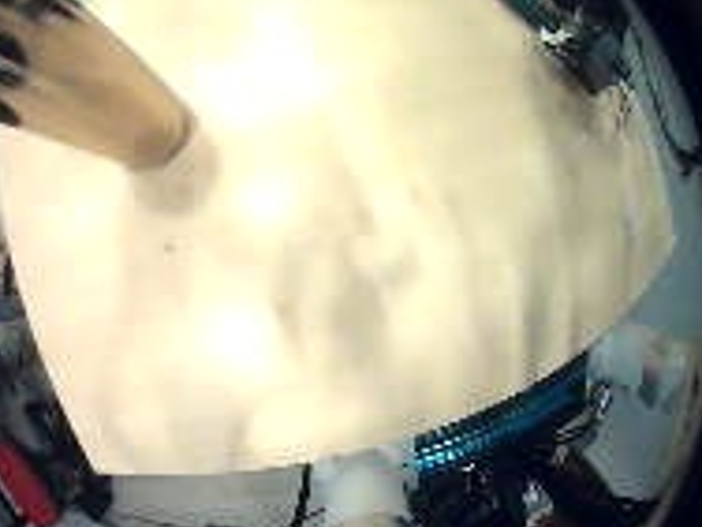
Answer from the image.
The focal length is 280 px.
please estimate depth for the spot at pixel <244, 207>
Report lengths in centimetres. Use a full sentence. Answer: From the viewpoint of this photo, the spot at pixel <244, 207> is 27.3 centimetres away.
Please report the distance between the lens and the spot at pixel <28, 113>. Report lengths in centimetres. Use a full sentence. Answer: From the viewpoint of this photo, the spot at pixel <28, 113> is 8.0 centimetres away.
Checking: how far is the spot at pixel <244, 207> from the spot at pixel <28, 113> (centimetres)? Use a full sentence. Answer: Measured point to point, the spot at pixel <244, 207> and the spot at pixel <28, 113> are 21.2 centimetres apart.
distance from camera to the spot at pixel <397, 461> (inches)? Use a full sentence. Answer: The range from the camera to the spot at pixel <397, 461> is 13.5 inches.
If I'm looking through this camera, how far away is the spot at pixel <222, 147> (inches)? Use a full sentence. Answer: The spot at pixel <222, 147> lies at roughly 10.5 inches from the camera.
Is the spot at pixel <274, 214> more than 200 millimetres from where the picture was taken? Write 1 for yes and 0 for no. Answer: 1
